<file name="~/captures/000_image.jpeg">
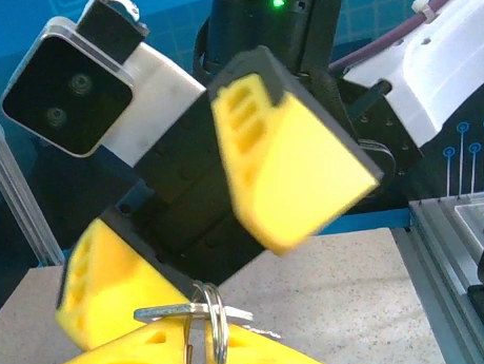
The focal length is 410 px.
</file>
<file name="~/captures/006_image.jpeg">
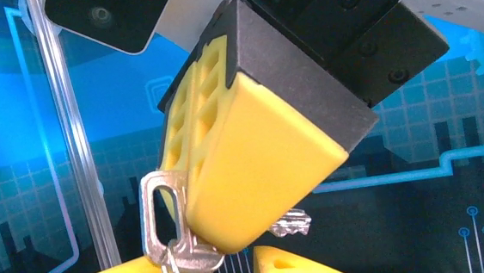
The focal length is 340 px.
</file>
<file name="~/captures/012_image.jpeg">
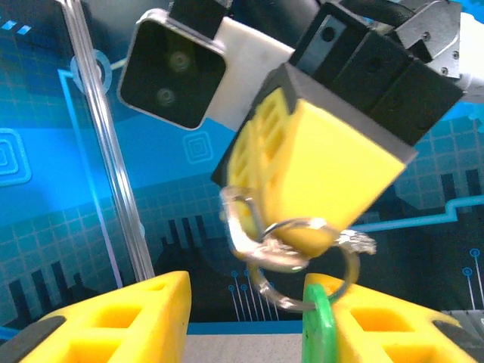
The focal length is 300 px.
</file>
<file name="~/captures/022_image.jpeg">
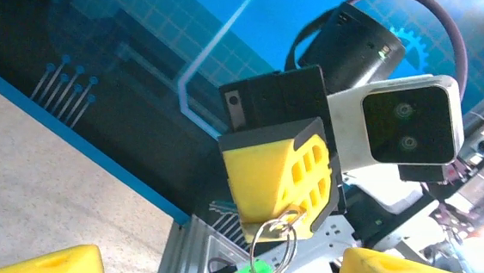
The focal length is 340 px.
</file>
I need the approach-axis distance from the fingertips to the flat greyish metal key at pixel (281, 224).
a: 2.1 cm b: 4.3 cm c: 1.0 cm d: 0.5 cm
b
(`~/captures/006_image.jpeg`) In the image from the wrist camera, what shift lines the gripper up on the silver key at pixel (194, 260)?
Left: 0.6 cm; up: 1.5 cm.
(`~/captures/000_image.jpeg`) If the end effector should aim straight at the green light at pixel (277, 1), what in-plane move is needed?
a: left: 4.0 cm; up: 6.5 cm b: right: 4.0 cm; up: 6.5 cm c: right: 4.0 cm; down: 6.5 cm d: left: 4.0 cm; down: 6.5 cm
b
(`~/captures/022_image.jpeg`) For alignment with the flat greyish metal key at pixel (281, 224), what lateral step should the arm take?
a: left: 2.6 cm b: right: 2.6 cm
b
